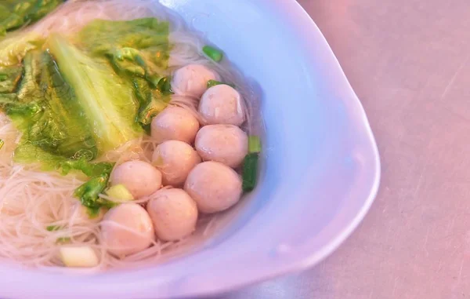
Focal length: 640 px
> How far off is the chopped green onion seen at column 249, row 172 from whoever took this picture, in cm? Leave out the unit.
27.9
> Can you see whether the round fish ball seen at column 213, row 187 or the green leafy vegetable seen at column 98, row 94 is farther from the camera?
green leafy vegetable
> I want to know how far point column 46, row 15 is from the camera. (in cm) Leave out the unit.
37.0
> Quick one: depth of point column 10, row 74, in cm? Leave out the unit.
32.7
